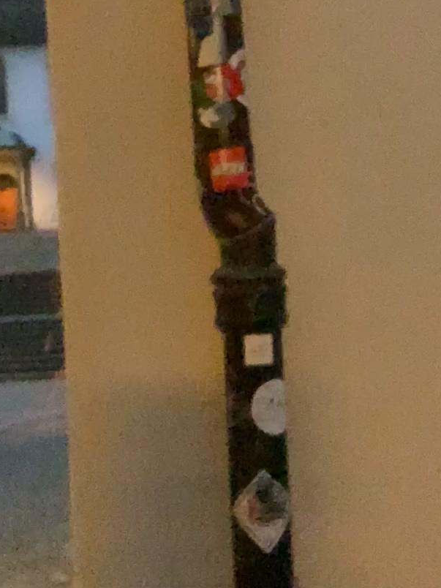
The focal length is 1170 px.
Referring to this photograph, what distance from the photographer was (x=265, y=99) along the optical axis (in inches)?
80.2

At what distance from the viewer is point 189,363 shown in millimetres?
2056

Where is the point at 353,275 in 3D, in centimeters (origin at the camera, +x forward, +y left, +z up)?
(206, -23, 3)

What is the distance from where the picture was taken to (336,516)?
2.09 metres

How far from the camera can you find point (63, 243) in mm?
2102

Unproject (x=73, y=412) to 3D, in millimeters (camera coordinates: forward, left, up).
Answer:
(2094, 256, -207)

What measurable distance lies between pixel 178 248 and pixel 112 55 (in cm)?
36

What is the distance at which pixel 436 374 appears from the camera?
207 centimetres

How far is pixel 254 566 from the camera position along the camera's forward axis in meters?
2.04

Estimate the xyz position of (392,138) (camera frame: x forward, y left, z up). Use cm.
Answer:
(204, -30, 27)

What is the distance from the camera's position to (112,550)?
6.79ft

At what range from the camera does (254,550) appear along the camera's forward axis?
2037mm

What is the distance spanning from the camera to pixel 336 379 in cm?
207
